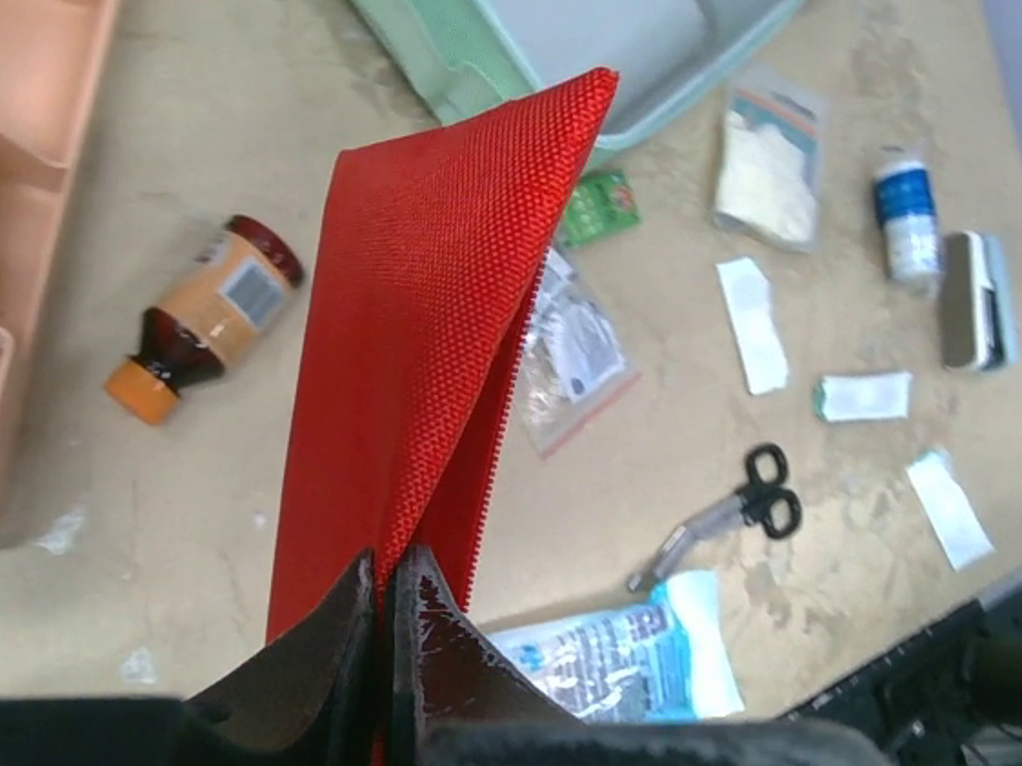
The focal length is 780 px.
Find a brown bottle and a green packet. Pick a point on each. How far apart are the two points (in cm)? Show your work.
Brown bottle: pixel (210, 315), depth: about 33.2 cm
Green packet: pixel (601, 213), depth: about 44.9 cm
Offset across the image: about 20.5 cm
Depth offset = 44.9 - 33.2 = 11.7 cm
Straight-line distance = sqrt(offset across the image^2 + depth offset^2) = sqrt(20.5^2 + 11.7^2) = 23.6 cm
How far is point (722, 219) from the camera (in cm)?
50.4
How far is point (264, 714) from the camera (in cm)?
7.5
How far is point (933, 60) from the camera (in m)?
0.615
